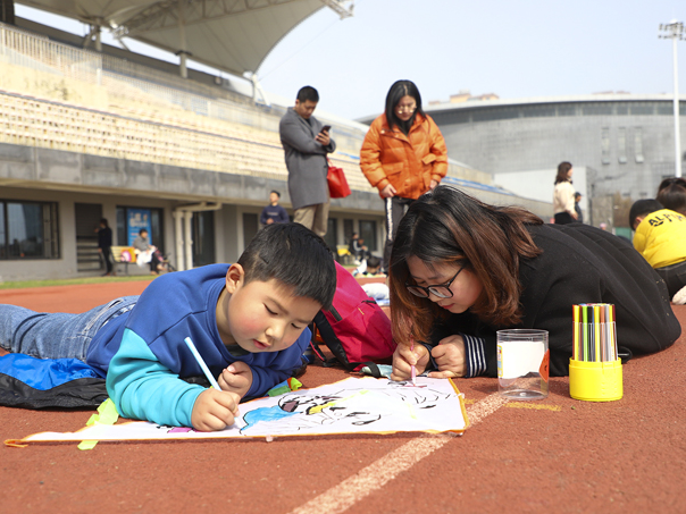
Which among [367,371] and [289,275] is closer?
[289,275]

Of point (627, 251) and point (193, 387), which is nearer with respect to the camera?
point (193, 387)

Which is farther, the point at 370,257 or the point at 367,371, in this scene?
the point at 370,257

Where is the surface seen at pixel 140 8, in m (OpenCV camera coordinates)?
(-9.95, -12.26, 31.46)

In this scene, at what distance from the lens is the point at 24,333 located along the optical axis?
9.52ft

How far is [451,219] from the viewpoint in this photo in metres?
2.25

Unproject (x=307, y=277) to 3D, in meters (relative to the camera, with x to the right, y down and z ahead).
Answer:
(-0.11, 0.07, 2.03)

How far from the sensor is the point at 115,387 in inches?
85.6

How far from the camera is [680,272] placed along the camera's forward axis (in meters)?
5.38

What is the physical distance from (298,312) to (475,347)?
0.94 metres

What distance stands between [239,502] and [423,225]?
1222mm

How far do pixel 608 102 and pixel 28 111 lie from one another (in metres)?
66.7

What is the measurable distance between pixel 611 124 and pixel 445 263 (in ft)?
242

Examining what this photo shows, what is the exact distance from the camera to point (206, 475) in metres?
1.60

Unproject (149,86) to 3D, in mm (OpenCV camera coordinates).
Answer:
(-6242, -5511, 20634)

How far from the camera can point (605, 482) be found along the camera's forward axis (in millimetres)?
1415

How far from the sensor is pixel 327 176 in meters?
7.00

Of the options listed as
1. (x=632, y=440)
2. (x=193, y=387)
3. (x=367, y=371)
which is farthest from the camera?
(x=367, y=371)

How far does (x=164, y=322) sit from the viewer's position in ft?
6.94

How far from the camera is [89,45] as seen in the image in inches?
1231

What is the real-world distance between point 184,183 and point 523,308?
16.4 metres

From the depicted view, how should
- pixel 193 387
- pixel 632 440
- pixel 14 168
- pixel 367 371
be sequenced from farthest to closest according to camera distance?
pixel 14 168 → pixel 367 371 → pixel 193 387 → pixel 632 440

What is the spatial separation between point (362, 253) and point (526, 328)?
1964cm
